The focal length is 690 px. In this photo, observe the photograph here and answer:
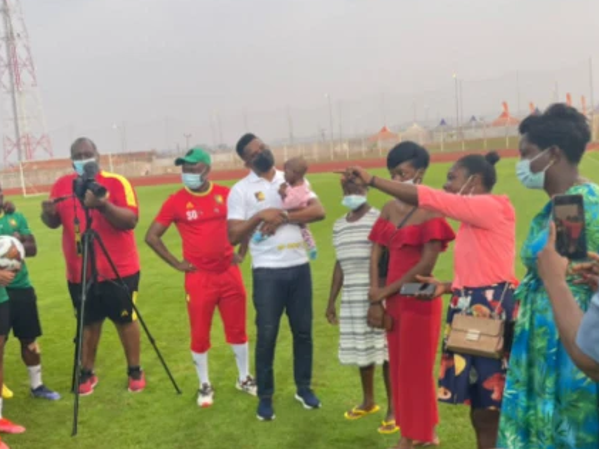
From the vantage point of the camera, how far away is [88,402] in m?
5.63

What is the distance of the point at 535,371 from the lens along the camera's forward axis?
9.21 ft

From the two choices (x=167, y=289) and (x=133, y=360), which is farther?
(x=167, y=289)

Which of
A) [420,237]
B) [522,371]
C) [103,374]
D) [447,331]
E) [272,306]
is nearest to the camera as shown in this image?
[522,371]

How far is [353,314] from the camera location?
494 centimetres

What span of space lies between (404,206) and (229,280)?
6.07 ft

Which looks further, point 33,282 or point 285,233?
point 33,282

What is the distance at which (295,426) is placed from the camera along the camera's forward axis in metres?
4.95

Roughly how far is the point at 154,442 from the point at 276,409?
3.36 feet

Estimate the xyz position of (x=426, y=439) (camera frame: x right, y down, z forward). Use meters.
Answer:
(0.78, 1.33, 4.25)

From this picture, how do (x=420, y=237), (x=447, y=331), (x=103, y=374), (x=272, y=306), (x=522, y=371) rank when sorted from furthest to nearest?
1. (x=103, y=374)
2. (x=272, y=306)
3. (x=420, y=237)
4. (x=447, y=331)
5. (x=522, y=371)

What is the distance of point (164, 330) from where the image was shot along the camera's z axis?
8007 millimetres

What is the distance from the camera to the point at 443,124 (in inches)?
2169

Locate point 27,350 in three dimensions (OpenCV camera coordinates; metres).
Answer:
(-2.32, 1.07, 5.78)

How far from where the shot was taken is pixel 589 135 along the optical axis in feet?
10.5

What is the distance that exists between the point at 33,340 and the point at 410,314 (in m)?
3.39

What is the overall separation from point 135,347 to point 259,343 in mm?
1397

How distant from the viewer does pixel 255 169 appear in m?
5.47

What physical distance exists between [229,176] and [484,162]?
118 ft

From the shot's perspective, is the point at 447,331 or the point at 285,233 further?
the point at 285,233

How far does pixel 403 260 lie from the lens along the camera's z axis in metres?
4.40

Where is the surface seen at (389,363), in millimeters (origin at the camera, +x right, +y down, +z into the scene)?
(627, 973, 4855)

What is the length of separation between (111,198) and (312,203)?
6.02 ft
